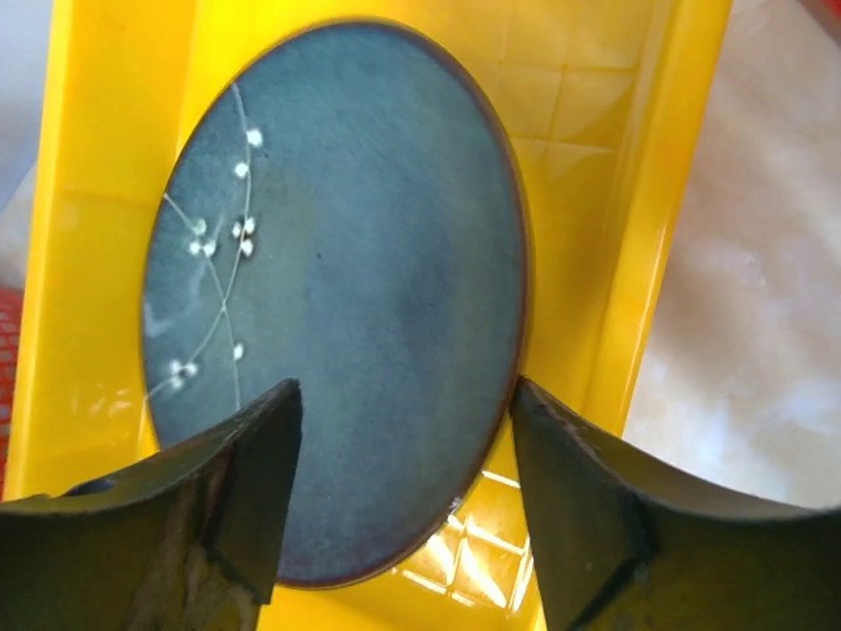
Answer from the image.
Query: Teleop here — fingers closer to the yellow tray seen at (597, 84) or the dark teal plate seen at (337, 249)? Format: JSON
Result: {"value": "dark teal plate"}
